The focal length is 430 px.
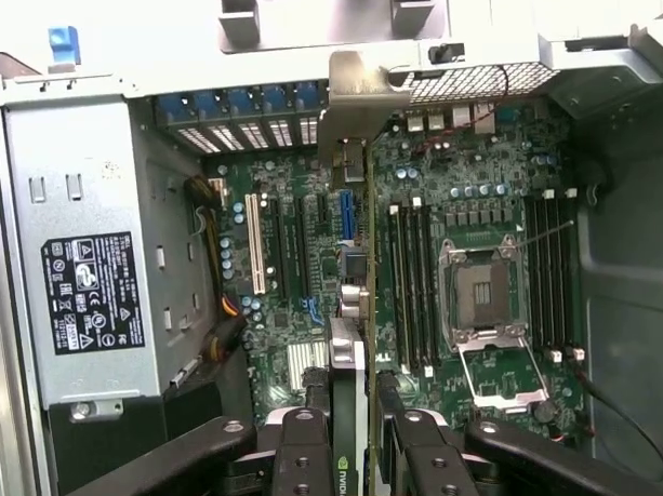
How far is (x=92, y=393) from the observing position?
0.233m

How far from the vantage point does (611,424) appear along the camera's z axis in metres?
0.359

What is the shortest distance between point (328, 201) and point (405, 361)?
158 mm

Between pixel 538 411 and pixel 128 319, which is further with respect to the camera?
pixel 538 411

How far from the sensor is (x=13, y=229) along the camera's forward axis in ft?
0.739

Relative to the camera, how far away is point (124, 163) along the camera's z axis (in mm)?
229

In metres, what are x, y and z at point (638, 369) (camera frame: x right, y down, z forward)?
(0.236, 0.093, 0.325)

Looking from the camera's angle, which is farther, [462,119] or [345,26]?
[345,26]

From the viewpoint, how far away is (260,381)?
0.380m

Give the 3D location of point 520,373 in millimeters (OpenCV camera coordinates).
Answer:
(173, 115, 387)

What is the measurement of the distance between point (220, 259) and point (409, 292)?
169 millimetres

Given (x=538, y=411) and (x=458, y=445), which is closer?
(x=458, y=445)

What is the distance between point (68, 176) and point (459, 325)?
31.8 centimetres

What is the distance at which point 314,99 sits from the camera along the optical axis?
10.46 inches

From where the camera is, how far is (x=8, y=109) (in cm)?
22.7

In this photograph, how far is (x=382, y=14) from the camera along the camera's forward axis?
390 millimetres

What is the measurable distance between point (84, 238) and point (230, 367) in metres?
0.136

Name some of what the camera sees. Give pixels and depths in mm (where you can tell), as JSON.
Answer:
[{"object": "open CPU socket", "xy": [484, 295], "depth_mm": 383}, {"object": "gpu", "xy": [355, 314]}]
